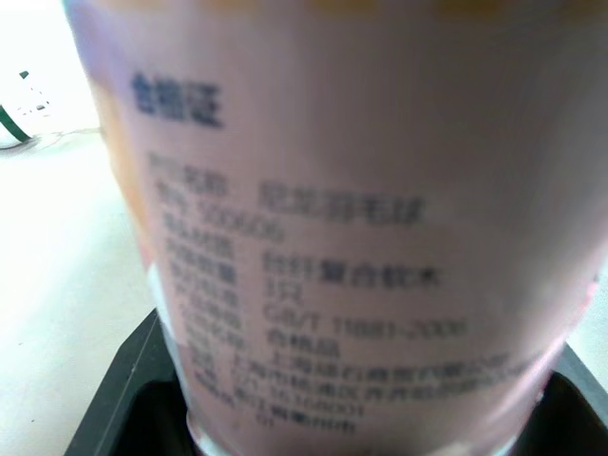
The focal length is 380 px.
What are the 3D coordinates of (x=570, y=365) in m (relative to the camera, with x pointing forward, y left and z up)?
(0.062, -0.046, -0.024)

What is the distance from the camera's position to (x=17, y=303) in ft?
0.393

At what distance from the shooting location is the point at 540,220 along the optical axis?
0.160ft

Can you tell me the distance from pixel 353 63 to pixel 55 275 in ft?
0.436

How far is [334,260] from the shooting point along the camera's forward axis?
1.90 inches

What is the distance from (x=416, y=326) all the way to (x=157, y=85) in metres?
0.047

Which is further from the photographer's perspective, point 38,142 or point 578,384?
point 38,142

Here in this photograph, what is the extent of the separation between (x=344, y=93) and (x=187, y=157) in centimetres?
2.2

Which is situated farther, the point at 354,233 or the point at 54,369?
the point at 54,369

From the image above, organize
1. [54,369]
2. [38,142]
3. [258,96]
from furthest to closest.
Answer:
[38,142]
[54,369]
[258,96]

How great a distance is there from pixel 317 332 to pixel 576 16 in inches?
1.89

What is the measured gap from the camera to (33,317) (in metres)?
0.115

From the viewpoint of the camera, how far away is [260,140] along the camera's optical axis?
46mm

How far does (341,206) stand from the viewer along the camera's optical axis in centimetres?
4.6

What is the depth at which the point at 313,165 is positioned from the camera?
45 millimetres

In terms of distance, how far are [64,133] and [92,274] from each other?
13.3 cm

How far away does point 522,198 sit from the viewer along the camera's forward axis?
0.154ft

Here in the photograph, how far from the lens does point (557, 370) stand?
0.062 metres

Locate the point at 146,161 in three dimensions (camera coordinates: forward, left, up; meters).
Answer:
(0.054, 0.022, 0.009)

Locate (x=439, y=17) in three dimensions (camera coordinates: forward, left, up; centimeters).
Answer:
(3.9, -1.4, 2.2)

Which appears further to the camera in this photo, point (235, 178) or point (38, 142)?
point (38, 142)

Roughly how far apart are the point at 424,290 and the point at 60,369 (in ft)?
0.335

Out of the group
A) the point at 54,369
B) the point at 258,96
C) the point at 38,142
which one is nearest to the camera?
the point at 258,96
